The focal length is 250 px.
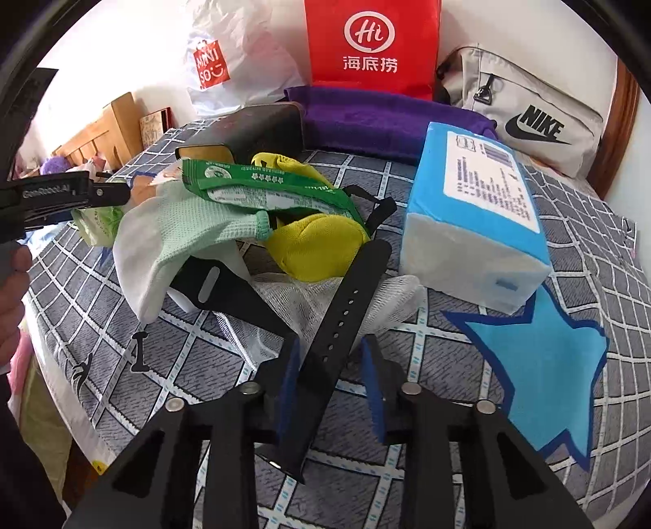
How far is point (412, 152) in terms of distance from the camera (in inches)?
8.93

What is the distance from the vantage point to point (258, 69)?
1.023 ft

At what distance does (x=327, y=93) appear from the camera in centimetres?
36.2

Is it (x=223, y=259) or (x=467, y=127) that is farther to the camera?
(x=467, y=127)

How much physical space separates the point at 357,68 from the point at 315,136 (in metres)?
0.23

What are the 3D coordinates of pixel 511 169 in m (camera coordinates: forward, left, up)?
(0.141, -0.137, 0.082)

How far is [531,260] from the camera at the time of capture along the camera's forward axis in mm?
98

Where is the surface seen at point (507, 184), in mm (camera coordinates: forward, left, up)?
(128, -117, 62)

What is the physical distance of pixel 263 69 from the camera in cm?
31.7

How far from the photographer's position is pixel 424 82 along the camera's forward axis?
30.7cm

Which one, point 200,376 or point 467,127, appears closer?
point 200,376

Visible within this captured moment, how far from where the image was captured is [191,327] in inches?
5.37

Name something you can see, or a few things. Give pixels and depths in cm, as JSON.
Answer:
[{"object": "black watch strap", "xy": [346, 301], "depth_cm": 12.9}, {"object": "pale green glove", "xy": [183, 236], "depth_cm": 9.8}, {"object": "blue tissue pack", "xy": [472, 212], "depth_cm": 11.0}, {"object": "green sachet", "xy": [265, 191], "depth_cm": 12.0}]

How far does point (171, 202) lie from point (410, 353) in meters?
0.15

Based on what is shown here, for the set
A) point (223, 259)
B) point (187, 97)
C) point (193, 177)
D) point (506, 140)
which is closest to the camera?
point (193, 177)

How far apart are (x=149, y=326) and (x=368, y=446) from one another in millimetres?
153

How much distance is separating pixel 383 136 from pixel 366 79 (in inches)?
9.10

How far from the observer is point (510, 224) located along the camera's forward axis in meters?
0.10
